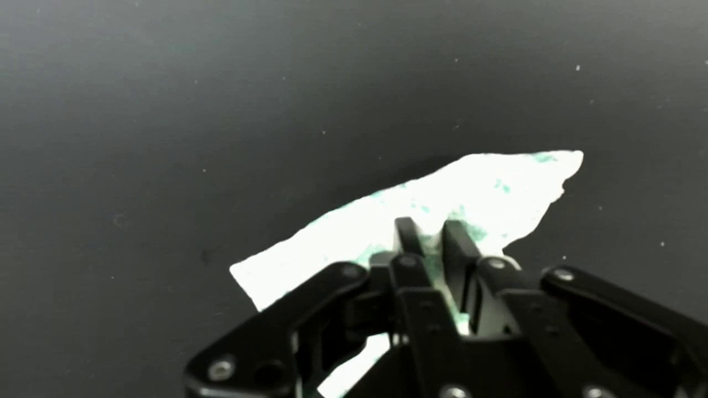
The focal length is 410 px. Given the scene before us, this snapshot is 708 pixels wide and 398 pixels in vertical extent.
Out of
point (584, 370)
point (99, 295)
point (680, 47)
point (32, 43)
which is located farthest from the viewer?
point (99, 295)

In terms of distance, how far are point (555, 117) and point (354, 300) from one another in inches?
5.05

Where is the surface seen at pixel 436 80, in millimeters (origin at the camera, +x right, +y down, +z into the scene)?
(35, -53, 178)

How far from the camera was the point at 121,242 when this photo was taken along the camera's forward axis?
0.231 m

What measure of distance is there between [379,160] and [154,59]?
11.3 centimetres

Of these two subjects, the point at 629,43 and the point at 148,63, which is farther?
the point at 148,63

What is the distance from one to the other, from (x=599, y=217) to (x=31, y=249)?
314 mm

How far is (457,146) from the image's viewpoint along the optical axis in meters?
0.190

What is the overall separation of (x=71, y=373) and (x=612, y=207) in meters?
0.354

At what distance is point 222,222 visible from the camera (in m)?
0.219

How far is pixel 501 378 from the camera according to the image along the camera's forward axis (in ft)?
0.276

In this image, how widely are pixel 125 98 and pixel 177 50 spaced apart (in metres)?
0.037

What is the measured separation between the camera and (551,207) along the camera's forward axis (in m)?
0.199

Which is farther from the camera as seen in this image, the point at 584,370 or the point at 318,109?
the point at 318,109

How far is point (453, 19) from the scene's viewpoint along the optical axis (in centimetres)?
16.7

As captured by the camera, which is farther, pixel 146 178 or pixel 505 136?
pixel 146 178

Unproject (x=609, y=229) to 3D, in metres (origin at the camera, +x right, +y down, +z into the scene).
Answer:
(0.126, 0.014, 0.202)

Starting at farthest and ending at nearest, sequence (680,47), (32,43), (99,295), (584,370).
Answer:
(99,295) → (32,43) → (680,47) → (584,370)

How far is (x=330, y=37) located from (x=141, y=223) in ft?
0.473

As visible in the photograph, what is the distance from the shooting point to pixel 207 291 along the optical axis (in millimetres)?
241

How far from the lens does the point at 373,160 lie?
0.197 meters

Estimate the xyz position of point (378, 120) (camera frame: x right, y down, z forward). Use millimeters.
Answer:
(10, -37, 188)

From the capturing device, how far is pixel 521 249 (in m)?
0.211
